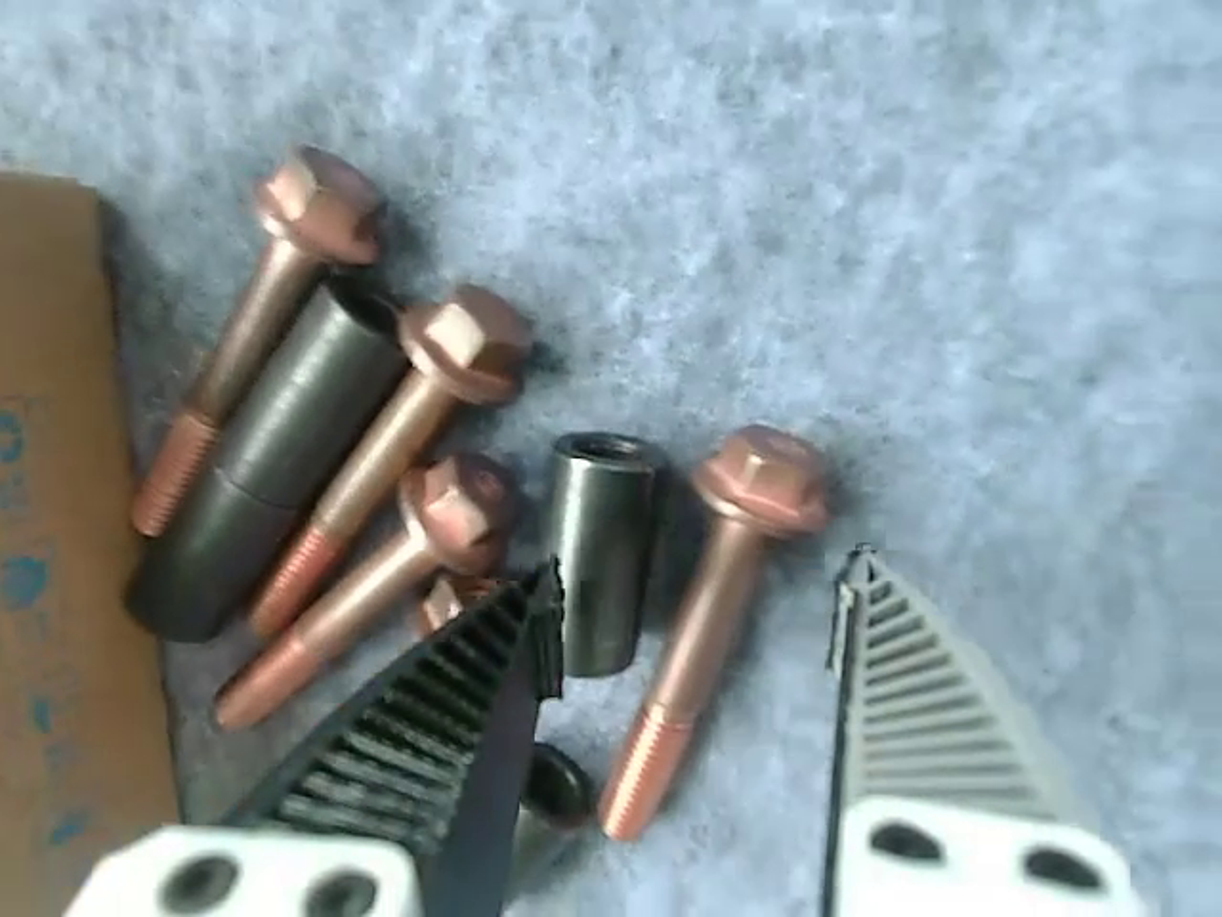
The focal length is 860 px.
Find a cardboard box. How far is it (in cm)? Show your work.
Position in the image: (86, 774)
Edge pixels: (88, 190), (88, 868)
Size in the image = 868 - 190 = 678 px
Real size: about 11.6 cm
Distance = focal length * real size / size in the image = 860 * 11.6 / 678 = 14.7 cm
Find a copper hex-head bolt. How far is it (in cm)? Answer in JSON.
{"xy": [760, 486], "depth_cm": 11.7}
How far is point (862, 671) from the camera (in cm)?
10.0
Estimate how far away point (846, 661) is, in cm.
10.3
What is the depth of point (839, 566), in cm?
13.1
